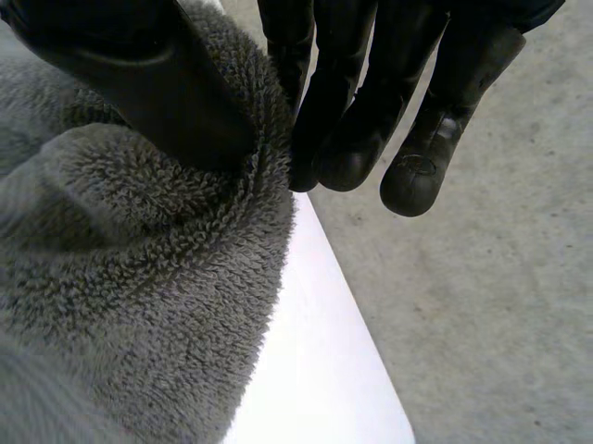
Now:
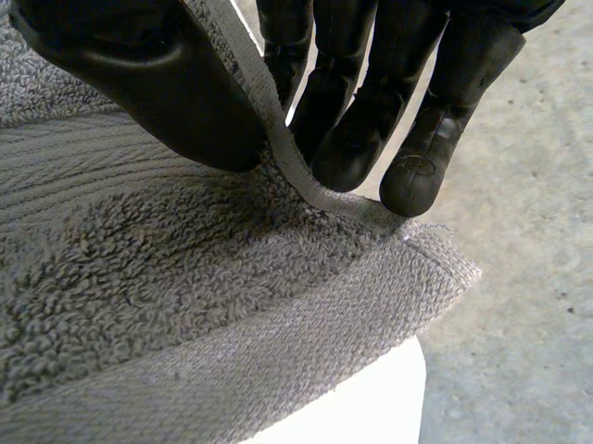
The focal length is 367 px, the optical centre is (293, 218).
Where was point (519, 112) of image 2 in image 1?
[496, 260]
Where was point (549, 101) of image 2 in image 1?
[519, 256]
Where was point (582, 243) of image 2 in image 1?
[545, 369]
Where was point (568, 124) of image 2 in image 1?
[533, 275]
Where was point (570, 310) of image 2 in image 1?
[537, 423]
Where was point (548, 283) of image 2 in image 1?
[519, 397]
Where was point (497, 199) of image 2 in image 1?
[478, 323]
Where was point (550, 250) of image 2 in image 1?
[520, 370]
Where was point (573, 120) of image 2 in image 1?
[536, 273]
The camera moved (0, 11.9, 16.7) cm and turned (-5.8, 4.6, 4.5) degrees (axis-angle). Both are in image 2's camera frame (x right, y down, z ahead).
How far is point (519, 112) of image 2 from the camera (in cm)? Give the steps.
Match in image 1: (496, 260)
Lens distortion: small
Corrected for the turn = (496, 260) rotated by (5.8, -4.6, -4.5) degrees = (459, 208)
Shift in y = 208 - 112 = 96 px
Pixels from centre = 208 - 218 = -10 px
Depth = (focal length * move down - pixels from centre * move ahead) / shift = (367 * 11.9 - (-10) * 16.7) / 96 = (4367.3 - (-167)) / 96 = 4534.3 / 96 = 47.2 cm
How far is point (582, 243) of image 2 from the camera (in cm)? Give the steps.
Match in image 1: (545, 369)
Lens distortion: small
Corrected for the turn = (545, 369) rotated by (5.8, -4.6, -4.5) degrees = (505, 304)
Shift in x = 505 - 582 = -77 px
Pixels from centre = 505 - 293 = 212 px
Depth = (focal length * move right - pixels from centre * move ahead) / shift = (367 * 0 - 212 * 16.7) / (-77) = (0 - 3540.4) / (-77) = -3540.4 / (-77) = 46.0 cm
